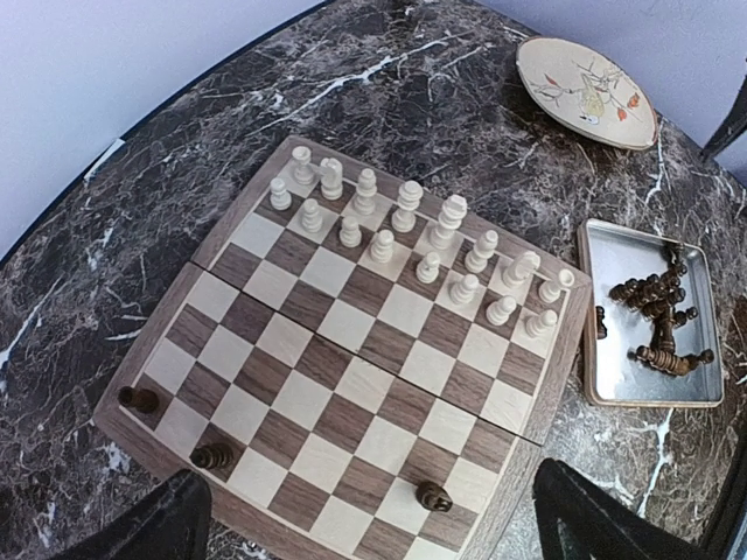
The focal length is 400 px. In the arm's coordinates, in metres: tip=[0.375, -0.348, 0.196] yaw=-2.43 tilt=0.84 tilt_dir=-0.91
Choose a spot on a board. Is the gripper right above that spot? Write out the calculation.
Board: pixel (348, 385)
Spot straight below the gripper: (357, 469)
Gap right in the image ≈ -0.005 m
Gap up in the image ≈ 0.055 m
Image right, in the arm's axes = (cos(yaw), sin(yaw)) = (cos(-2.43), sin(-2.43)) = (-0.757, -0.653)
Image up, in the arm's axes = (-sin(yaw), cos(yaw)) = (0.653, -0.757)
Move = gap right * image right + gap up * image up = -0.005 * (-0.757, -0.653) + 0.055 * (0.653, -0.757) = (0.040, -0.038) m
New position = tip + move = (0.375, -0.348) + (0.040, -0.038) = (0.415, -0.386) m
Length of the move = sqrt(0.040^2 + (-0.038)^2) = 0.055 m
Lined up (within 0.02 m)? 0.055 >= 0.02, so no
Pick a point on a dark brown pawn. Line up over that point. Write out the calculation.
Dark brown pawn: pixel (141, 399)
Spot straight below the gripper: (357, 469)
Gap right in the image ≈ -0.140 m
Gap up in the image ≈ 0.036 m
Image right, in the arm's axes = (cos(yaw), sin(yaw)) = (cos(-2.43), sin(-2.43)) = (-0.757, -0.653)
Image up, in the arm's axes = (-sin(yaw), cos(yaw)) = (0.653, -0.757)
Move = gap right * image right + gap up * image up = -0.140 * (-0.757, -0.653) + 0.036 * (0.653, -0.757) = (0.129, 0.064) m
New position = tip + move = (0.375, -0.348) + (0.129, 0.064) = (0.504, -0.284) m
Length of the move = sqrt(0.129^2 + 0.064^2) = 0.144 m
Lined up before moving (within 0.02 m)? 0.144 >= 0.02, so no
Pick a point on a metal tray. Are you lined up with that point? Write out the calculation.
Metal tray: pixel (619, 253)
Spot straight below the gripper: (357, 469)
Gap right in the image ≈ 0.251 m
Gap up in the image ≈ 0.170 m
Image right, in the arm's axes = (cos(yaw), sin(yaw)) = (cos(-2.43), sin(-2.43)) = (-0.757, -0.653)
Image up, in the arm's axes = (-sin(yaw), cos(yaw)) = (0.653, -0.757)
Move = gap right * image right + gap up * image up = 0.251 * (-0.757, -0.653) + 0.170 * (0.653, -0.757) = (-0.079, -0.293) m
New position = tip + move = (0.375, -0.348) + (-0.079, -0.293) = (0.296, -0.641) m
Length of the move = sqrt((-0.079)^2 + (-0.293)^2) = 0.303 m
Lined up (within 0.02 m)? 0.303 >= 0.02, so no
